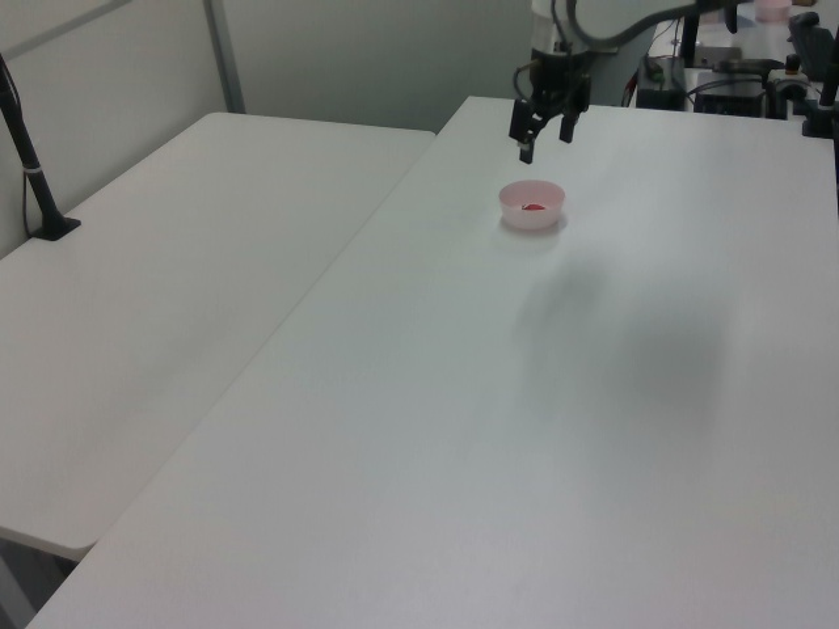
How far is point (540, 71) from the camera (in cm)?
111.7
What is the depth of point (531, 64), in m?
1.131
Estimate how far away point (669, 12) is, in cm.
91.0
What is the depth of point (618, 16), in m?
0.926
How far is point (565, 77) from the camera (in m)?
1.112
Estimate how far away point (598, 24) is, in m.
0.938
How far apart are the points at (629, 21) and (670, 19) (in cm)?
4.5
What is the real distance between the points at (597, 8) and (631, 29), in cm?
4.7
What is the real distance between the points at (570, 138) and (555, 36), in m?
0.206
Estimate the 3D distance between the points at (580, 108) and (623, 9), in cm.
30.4
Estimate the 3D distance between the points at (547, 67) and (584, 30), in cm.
15.2
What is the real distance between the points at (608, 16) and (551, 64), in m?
0.178
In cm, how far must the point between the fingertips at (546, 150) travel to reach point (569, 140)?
4.4
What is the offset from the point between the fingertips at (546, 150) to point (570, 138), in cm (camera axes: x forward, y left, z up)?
0.9, -4.0, 2.0
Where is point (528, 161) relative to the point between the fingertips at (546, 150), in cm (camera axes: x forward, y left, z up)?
-3.2, 3.1, -2.4
